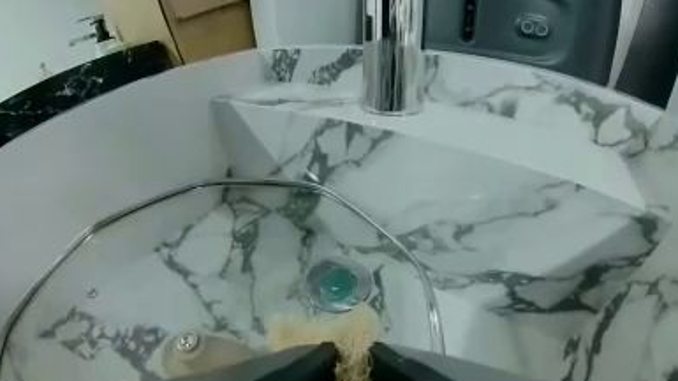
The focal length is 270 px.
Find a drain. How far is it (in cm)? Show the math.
Position in the image: (339, 283)
Opposite edges: (305, 285), (372, 285)
Size in the image = 372 − 305 = 67 px
Actual size ≈ 5.8 cm
Depth = focal length × actual size / size in the image = 270 × 5.8 / 67 = 23.4 cm
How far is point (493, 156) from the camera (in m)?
0.135
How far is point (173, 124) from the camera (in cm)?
23.6
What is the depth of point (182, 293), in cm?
21.4
